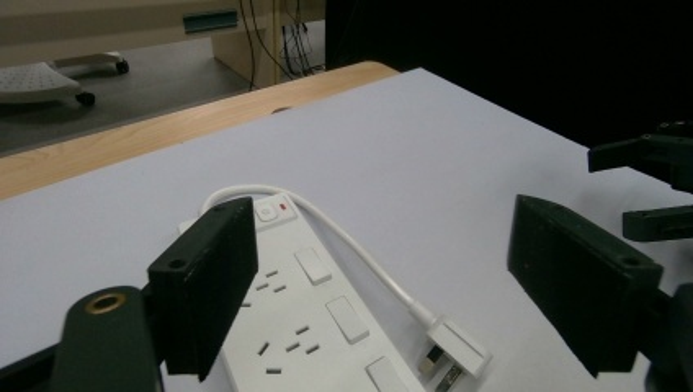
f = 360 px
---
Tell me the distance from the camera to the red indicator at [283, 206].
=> 27.3 centimeters
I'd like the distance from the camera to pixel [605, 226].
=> 33.8 centimeters
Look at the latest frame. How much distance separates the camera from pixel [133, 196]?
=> 30.0 centimeters
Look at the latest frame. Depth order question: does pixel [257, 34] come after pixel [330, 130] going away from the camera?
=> yes
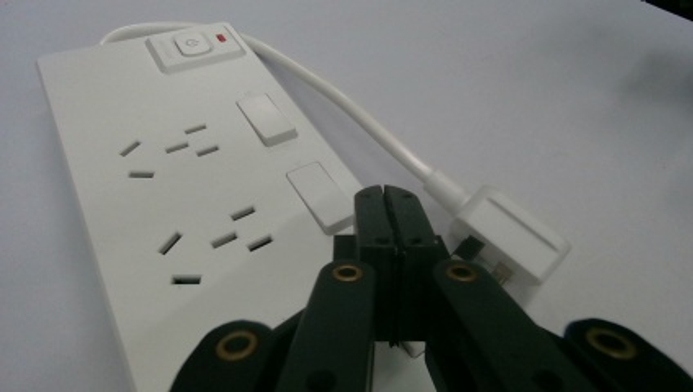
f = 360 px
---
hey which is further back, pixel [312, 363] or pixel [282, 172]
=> pixel [282, 172]
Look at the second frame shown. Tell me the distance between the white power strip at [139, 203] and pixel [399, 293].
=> 8.9 centimeters
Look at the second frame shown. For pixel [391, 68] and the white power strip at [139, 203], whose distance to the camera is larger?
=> pixel [391, 68]
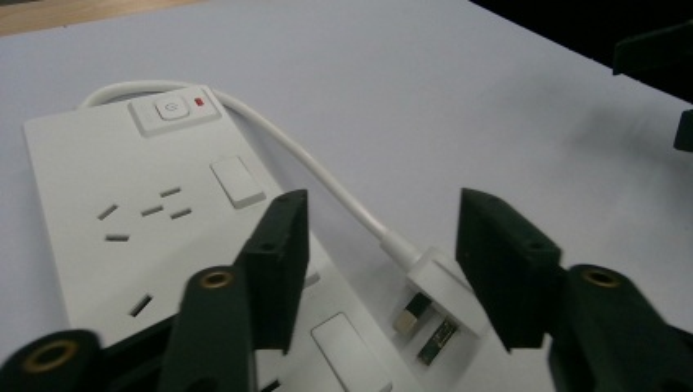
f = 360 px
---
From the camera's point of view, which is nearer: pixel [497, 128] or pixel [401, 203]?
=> pixel [401, 203]
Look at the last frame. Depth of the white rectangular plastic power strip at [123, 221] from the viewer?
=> 13.5 centimeters
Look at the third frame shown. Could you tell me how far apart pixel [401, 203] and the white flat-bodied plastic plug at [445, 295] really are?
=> 7.6 centimeters
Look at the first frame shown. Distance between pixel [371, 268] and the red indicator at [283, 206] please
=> 8.3 centimeters
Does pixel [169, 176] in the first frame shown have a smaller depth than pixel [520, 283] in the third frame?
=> no
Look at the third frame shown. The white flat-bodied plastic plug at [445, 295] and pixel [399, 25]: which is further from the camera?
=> pixel [399, 25]
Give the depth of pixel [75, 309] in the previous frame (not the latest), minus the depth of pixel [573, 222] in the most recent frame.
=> -9.5 centimeters
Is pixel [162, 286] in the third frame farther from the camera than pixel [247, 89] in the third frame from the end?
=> no
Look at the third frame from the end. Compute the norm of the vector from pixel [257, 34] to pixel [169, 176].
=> 134.4 centimeters
